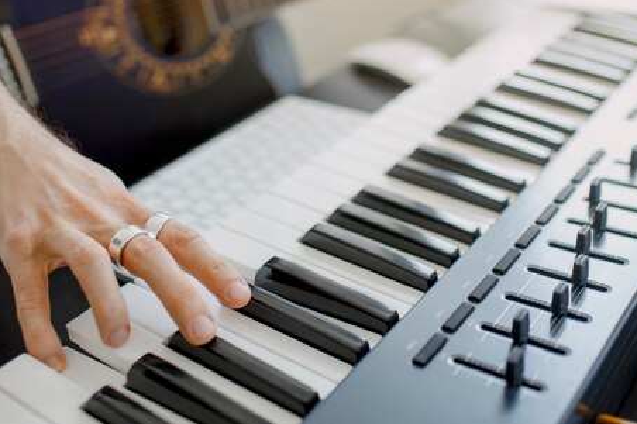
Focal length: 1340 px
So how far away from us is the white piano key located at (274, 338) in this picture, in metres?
0.823 metres.
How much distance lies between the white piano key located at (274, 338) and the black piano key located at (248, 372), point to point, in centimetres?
3.4 centimetres.
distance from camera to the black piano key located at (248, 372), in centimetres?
79.6 centimetres.
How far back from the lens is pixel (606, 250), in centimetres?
87.1 centimetres.
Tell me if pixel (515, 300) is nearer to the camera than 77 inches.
Yes.
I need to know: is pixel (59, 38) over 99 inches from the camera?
No.
